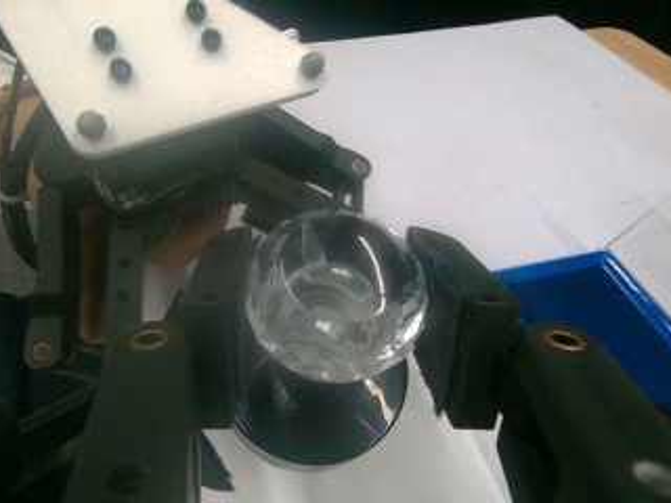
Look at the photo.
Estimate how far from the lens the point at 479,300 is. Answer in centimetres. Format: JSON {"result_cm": 7.7}
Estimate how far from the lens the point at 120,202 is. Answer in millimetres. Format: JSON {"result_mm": 132}
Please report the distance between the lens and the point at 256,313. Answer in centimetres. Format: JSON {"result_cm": 8.3}
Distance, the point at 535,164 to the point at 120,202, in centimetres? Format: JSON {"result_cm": 31.6}
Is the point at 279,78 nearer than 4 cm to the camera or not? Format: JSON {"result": false}
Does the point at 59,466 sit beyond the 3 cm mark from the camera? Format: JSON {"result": true}
